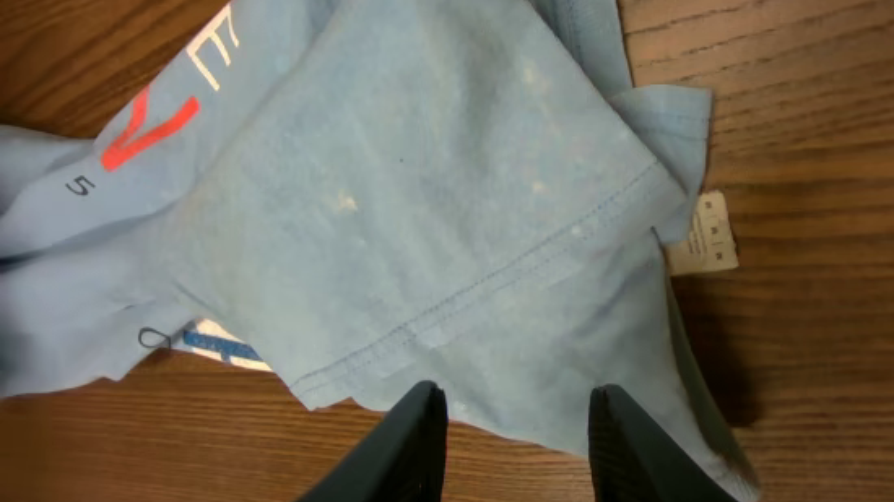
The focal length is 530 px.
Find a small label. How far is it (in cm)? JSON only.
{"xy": [706, 254], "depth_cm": 18.0}
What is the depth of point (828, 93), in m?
0.160
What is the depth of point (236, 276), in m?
0.220
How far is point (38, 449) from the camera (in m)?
0.346
